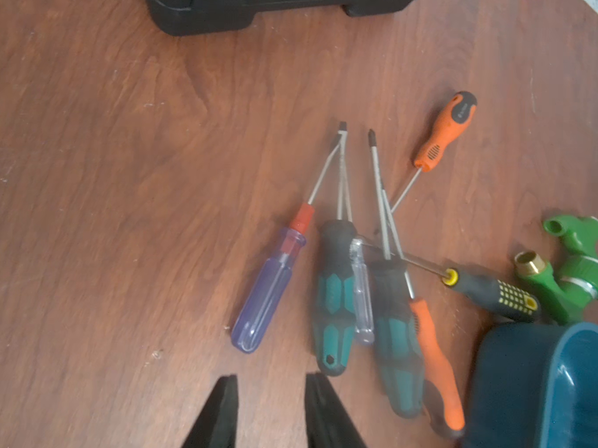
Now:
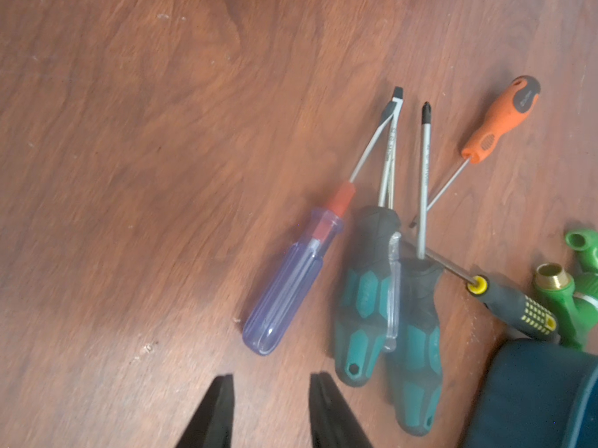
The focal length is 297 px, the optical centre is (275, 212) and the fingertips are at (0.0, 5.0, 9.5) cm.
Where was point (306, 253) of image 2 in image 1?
[277, 265]
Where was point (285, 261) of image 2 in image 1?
[261, 274]
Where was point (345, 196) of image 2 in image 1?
[305, 216]
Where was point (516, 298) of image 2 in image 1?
[489, 283]
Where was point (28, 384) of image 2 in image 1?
[67, 388]
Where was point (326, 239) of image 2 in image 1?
[292, 252]
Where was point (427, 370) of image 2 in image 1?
[412, 355]
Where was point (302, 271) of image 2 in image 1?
[274, 281]
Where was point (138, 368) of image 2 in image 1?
[149, 371]
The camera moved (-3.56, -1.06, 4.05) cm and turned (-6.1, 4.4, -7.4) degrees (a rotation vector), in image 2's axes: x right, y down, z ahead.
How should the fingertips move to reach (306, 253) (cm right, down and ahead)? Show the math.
In image 1: (277, 265)
Lens distortion: small
Without the rotation = (277, 265) rotated by (6.1, -4.4, 7.4) degrees = (250, 231)
Disparity in x = 250 − 306 = -56 px
Pixels from centre = 250 − 275 = -25 px
Depth = (focal length × move right − pixels from centre × move ahead) / disparity = (297 × (-3.56) − (-25) × 4.05) / (-56) = (-1057.32 − (-101.25)) / (-56) = -956.07 / (-56) = 17.1 cm
Right of the camera ≈ 1.8 cm
Down from the camera ≈ 2.2 cm
From the fingertips = (right, down, depth) − fingertips = (1.8, 2.2, 17.1) − (0.0, 5.0, 9.5) = (1.8, -2.8, 7.6) cm
Between the fingers? no
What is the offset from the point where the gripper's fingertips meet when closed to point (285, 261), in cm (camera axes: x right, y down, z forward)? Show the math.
In image 1: (261, 274)
Lens distortion: small
Without the rotation = (261, 274) rotated by (6.1, -4.4, 7.4) degrees = (233, 238)
Disparity in x = 233 − 285 = -52 px
Pixels from centre = 233 − 275 = -42 px
Depth = (focal length × move right − pixels from centre × move ahead) / disparity = (297 × (-3.56) − (-42) × 4.05) / (-52) = (-1057.32 − (-170.1)) / (-52) = -887.22 / (-52) = 17.1 cm
Right of the camera ≈ 0.6 cm
Down from the camera ≈ 2.6 cm
From the fingertips = (right, down, depth) − fingertips = (0.6, 2.6, 17.1) − (0.0, 5.0, 9.5) = (0.6, -2.4, 7.6) cm
Between the fingers? no
